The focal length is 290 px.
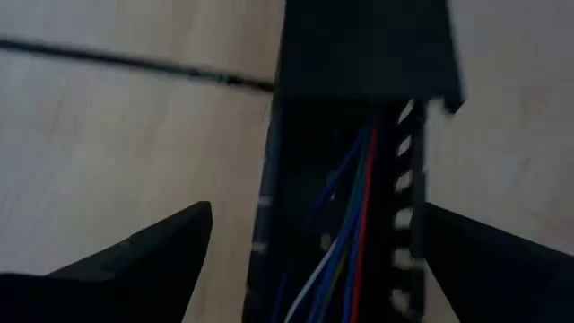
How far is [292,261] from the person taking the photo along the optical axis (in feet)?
0.410

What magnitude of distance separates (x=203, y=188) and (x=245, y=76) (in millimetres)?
61

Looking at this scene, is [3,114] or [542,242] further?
[3,114]

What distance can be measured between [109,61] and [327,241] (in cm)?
15.2

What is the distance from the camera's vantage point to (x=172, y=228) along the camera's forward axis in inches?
3.16

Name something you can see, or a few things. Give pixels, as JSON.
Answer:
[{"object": "cables", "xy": [345, 234]}]

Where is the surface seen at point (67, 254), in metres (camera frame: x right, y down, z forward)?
(-0.105, 0.042, 0.136)

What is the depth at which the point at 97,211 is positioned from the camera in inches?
5.48

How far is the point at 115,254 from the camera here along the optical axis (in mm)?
65

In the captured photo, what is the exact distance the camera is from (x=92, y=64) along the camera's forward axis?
16.1cm

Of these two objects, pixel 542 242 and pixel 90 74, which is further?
pixel 90 74

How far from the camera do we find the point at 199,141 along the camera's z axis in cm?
14.3

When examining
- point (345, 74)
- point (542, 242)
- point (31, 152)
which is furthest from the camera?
point (31, 152)

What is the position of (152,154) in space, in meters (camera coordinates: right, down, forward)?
(-0.068, -0.005, 0.144)

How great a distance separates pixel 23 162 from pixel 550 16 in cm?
28.2

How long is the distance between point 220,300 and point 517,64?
180 mm

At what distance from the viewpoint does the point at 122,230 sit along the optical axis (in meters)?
0.136

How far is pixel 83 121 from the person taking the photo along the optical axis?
0.498 feet
